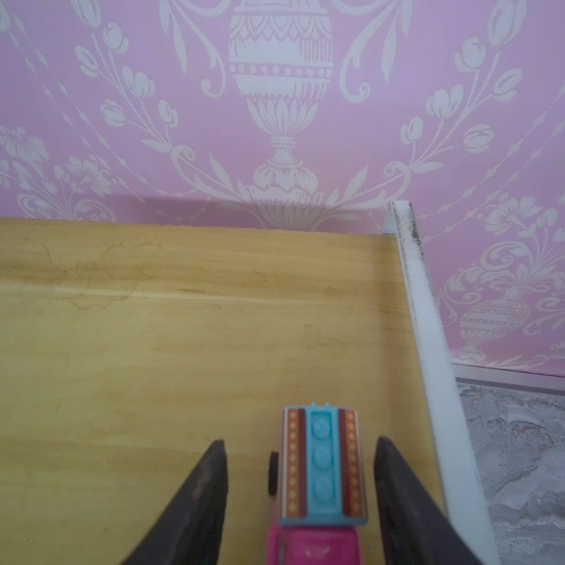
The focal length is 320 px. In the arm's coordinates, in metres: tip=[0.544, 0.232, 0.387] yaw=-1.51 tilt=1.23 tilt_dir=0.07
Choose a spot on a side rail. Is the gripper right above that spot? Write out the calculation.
Side rail: pixel (426, 343)
Going straight down, the gripper lands at: (298, 458)
Gap right in the image ≈ 0.050 m
Gap up in the image ≈ 0.041 m
Image right, in the arm's axes = (cos(yaw), sin(yaw)) = (cos(-1.51), sin(-1.51)) = (0.061, -0.998)
Image up, in the arm's axes = (-sin(yaw), cos(yaw)) = (0.998, 0.061)
Move = gap right · image right + gap up · image up = 0.050 · (0.061, -0.998) + 0.041 · (0.998, 0.061) = (0.044, -0.047) m
Goal = tip + move = (0.544, 0.232) + (0.044, -0.047) = (0.588, 0.185) m
Distance to move = √(0.044² + (-0.047)²) = 0.064 m
Lined up (within 0.02 m)? 0.064 ≥ 0.02, so no
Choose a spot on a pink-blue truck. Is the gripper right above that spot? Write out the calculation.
Pink-blue truck: pixel (321, 465)
Going straight down, the gripper lands at: (298, 458)
Gap right in the image ≈ 0.007 m
Gap up in the image ≈ -0.001 m
Image right, in the arm's axes = (cos(yaw), sin(yaw)) = (cos(-1.51), sin(-1.51)) = (0.061, -0.998)
Image up, in the arm's axes = (-sin(yaw), cos(yaw)) = (0.998, 0.061)
Move = gap right · image right + gap up · image up = 0.007 · (0.061, -0.998) + (-0.001) · (0.998, 0.061) = (-0.001, -0.007) m
Goal = tip + move = (0.544, 0.232) + (-0.001, -0.007) = (0.543, 0.225) m
Distance to move = √((-0.001)² + (-0.007)²) = 0.007 m
Lined up (within 0.02 m)? 0.007 < 0.02, so yes
